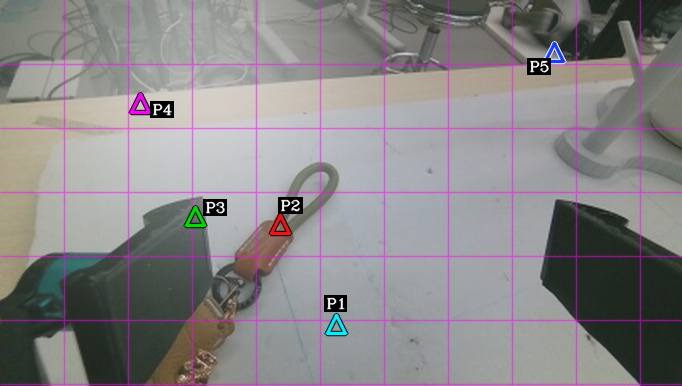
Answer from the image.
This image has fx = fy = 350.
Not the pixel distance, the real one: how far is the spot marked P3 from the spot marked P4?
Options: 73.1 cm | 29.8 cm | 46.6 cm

29.8 cm

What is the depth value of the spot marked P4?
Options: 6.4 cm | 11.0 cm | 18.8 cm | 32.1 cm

32.1 cm

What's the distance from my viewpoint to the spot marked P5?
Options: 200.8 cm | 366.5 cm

200.8 cm

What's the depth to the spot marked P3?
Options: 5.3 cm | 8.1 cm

8.1 cm

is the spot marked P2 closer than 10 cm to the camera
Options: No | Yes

No

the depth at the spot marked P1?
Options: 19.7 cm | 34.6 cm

19.7 cm

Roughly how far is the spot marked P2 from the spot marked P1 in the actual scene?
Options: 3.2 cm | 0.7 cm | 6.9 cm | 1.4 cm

6.9 cm

